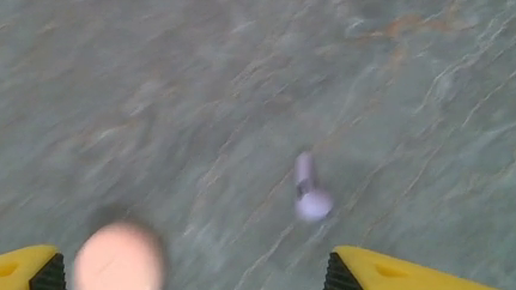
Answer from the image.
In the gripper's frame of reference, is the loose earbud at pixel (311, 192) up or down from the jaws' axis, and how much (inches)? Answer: down 3.0 inches
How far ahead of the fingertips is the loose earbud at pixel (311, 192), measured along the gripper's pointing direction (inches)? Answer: 4.8 inches
